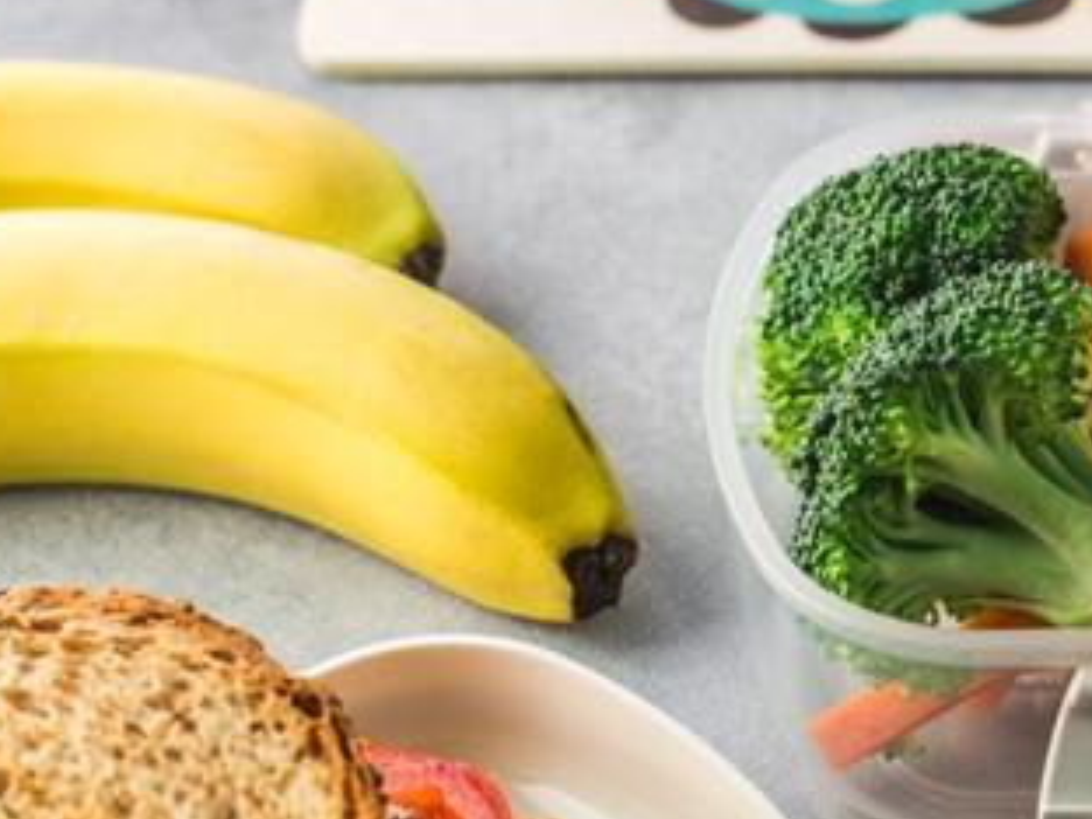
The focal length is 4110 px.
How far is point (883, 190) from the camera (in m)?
0.62
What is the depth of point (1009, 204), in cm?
61.4
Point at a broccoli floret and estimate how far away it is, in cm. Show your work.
Pixel: (978, 463)
Endpoints: (901, 313), (1069, 624)
Span in pixels = sqrt((1069 - 901)^2 + (624 - 313)^2) = 353 px
Actual span: about 5.0 cm
Distance from the camera = focal length * actual span / span in pixels = 4110 * 5.0 / 353 = 58.2 cm
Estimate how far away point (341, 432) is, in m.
0.62
